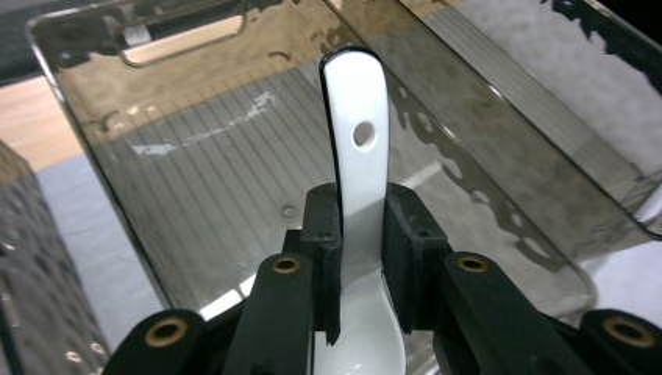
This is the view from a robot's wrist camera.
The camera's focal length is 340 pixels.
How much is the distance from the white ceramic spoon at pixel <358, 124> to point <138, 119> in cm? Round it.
I'd say 21 centimetres.
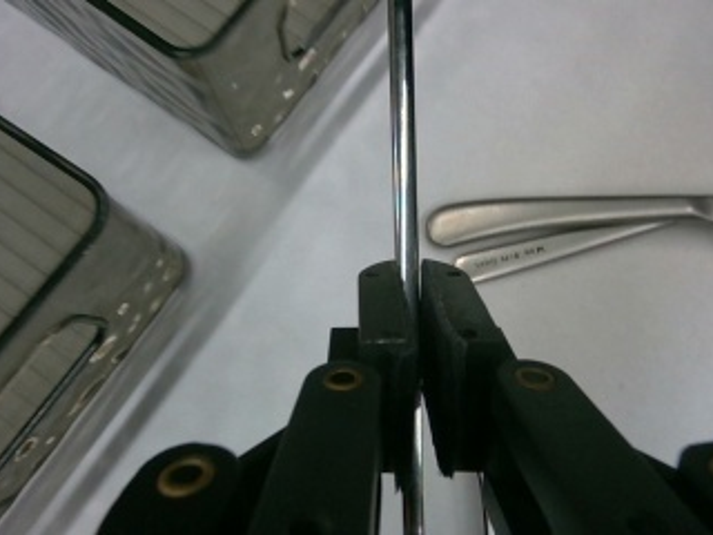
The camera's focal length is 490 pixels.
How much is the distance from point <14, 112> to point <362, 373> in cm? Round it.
I'd say 22 centimetres.
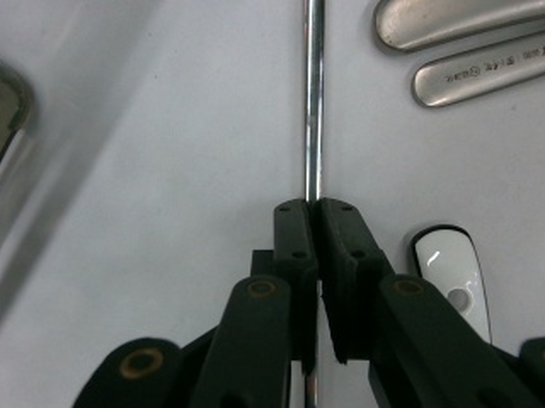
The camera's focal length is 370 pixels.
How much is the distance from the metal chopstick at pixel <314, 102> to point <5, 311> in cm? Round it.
I'd say 11 centimetres.
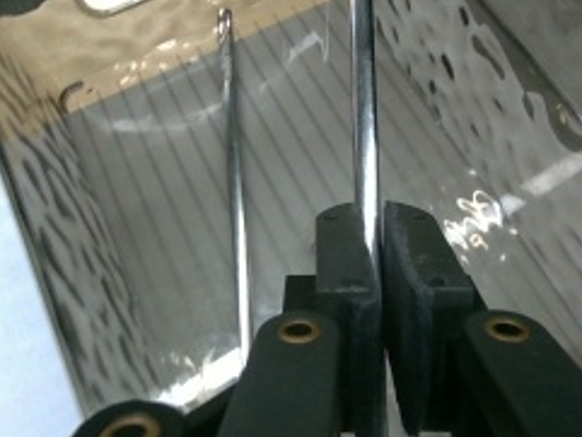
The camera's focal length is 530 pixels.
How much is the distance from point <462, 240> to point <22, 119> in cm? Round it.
I'd say 17 centimetres.
